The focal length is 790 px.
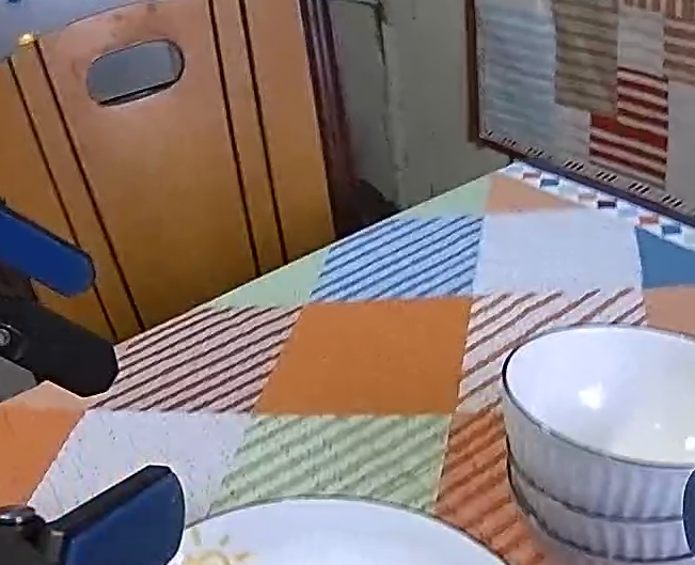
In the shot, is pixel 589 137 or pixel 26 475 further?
pixel 589 137

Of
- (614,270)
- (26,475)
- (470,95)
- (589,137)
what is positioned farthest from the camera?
(470,95)

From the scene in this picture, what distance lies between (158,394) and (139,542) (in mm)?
410

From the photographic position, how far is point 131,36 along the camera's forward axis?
70.7 cm

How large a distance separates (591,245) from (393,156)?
5.356 ft

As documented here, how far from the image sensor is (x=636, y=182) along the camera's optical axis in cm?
146.7

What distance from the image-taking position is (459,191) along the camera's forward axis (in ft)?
2.279

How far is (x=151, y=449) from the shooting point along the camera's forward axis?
46.6 cm

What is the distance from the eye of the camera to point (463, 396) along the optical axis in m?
0.463

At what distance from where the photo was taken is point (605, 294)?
0.526m

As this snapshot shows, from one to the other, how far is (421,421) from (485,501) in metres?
0.075

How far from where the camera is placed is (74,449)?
1.570 feet

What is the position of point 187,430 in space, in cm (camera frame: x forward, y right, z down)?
(47.6, -9.8, 9.0)

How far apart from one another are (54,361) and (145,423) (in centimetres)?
28.8

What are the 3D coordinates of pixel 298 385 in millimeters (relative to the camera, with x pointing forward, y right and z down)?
(498, -31, 64)

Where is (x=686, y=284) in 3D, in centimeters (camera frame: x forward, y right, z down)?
(51.9, 23.4, 0.1)

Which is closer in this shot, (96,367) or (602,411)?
(96,367)

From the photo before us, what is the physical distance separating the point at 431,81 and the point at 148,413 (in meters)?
1.558

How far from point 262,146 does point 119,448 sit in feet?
1.283

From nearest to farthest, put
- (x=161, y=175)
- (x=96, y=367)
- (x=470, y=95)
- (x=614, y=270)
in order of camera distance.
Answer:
(x=96, y=367), (x=614, y=270), (x=161, y=175), (x=470, y=95)

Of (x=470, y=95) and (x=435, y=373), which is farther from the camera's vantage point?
(x=470, y=95)

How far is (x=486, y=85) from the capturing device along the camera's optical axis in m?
1.744

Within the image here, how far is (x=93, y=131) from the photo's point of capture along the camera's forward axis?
27.89 inches
